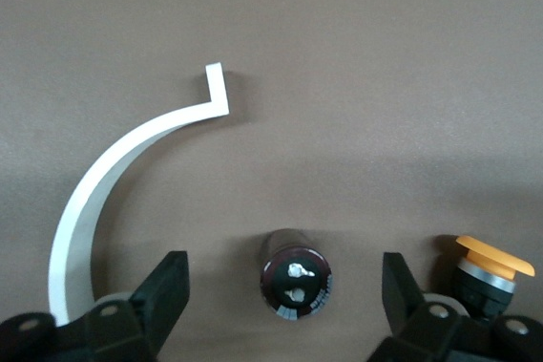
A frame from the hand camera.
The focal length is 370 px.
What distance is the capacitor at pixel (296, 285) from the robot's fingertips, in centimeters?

1.7 cm.

